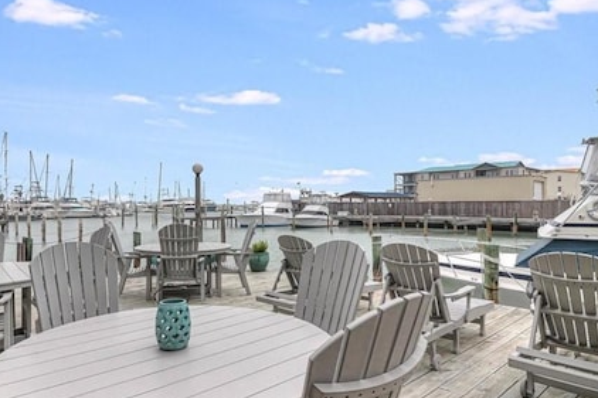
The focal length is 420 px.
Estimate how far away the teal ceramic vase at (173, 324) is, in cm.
165.9
